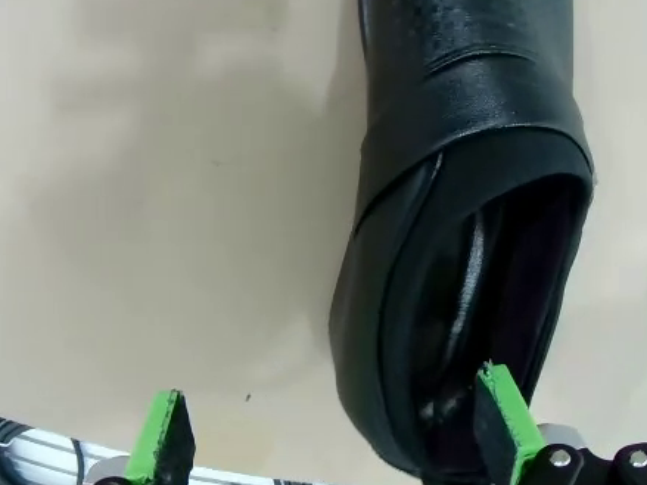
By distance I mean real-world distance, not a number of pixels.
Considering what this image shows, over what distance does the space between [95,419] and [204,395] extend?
0.059 meters

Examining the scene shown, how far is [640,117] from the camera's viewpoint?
0.754ft

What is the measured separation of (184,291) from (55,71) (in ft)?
0.348

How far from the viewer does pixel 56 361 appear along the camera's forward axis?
224 mm

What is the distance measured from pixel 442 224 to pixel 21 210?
0.169 meters

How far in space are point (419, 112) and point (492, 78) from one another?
2.1 cm

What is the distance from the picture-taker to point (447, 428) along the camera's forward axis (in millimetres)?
161

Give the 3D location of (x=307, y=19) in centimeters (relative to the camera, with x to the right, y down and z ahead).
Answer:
(-0.6, -8.4, 18.9)

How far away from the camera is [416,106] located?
13.3 cm

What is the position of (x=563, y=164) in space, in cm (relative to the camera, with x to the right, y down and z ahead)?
(6.0, -2.0, 12.3)

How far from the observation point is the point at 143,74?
7.30 inches

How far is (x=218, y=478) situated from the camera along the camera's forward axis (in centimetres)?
45.2

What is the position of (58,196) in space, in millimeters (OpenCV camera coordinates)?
(-108, -19, 196)

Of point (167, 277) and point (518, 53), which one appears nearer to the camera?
point (518, 53)

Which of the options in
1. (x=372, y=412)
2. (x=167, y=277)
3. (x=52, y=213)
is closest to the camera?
(x=372, y=412)

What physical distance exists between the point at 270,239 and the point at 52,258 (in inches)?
3.73

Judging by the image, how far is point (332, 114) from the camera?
0.205 metres

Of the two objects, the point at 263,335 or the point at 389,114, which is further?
the point at 263,335

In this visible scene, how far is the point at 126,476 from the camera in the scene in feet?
0.309

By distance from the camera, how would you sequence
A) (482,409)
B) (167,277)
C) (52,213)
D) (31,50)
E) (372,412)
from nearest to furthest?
(482,409), (372,412), (31,50), (52,213), (167,277)

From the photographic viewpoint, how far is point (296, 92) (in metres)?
0.199

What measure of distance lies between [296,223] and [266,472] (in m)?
0.146

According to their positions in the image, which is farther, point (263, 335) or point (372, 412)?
point (263, 335)
